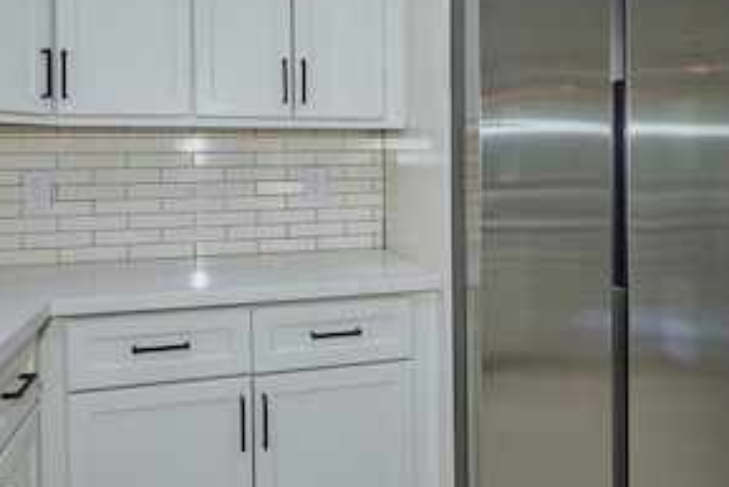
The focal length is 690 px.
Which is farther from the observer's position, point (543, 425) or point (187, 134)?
point (187, 134)

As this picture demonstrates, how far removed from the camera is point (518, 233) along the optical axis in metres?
1.80

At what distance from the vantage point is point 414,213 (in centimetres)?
222

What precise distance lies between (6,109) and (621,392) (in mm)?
1859

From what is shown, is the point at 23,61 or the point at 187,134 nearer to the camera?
the point at 23,61

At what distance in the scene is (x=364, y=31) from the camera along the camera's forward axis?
7.21 ft

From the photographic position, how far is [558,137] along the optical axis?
178 cm

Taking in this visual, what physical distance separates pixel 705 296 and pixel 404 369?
88 centimetres

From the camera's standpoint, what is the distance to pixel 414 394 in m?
2.06

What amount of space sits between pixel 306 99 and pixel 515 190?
2.56 ft

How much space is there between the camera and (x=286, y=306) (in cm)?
192

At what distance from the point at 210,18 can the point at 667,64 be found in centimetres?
136

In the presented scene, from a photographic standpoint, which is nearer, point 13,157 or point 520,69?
point 520,69

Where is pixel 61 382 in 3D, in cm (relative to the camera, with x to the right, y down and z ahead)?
(-74, 33, 181)

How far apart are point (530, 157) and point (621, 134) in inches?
11.5

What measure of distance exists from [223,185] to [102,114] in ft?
1.67

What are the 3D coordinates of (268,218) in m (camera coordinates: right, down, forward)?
(-0.33, -0.10, 2.49)

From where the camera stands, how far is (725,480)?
207cm

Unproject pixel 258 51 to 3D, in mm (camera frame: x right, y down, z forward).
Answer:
(-331, -613, 2129)

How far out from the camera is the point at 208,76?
83.0 inches

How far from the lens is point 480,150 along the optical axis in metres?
1.74
